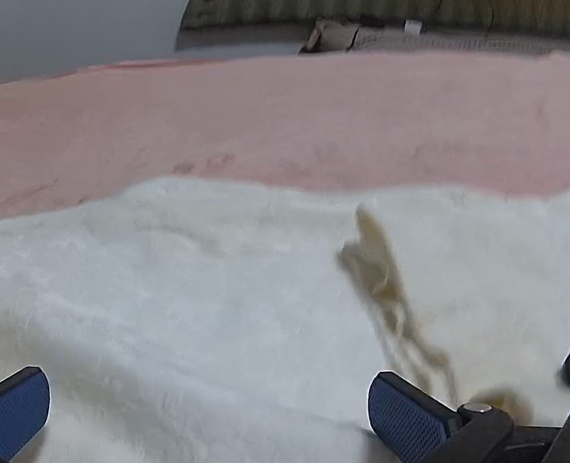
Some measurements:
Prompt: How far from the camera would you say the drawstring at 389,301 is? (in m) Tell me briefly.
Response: 0.204 m.

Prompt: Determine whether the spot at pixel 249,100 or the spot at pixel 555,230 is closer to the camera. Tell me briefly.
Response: The spot at pixel 555,230.

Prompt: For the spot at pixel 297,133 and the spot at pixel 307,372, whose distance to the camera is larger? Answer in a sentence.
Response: The spot at pixel 297,133, it's more distant.

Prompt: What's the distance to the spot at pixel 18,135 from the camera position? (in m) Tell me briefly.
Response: Estimated at 0.460 m.

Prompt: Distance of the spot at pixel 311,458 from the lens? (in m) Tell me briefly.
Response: About 0.133 m from the camera.

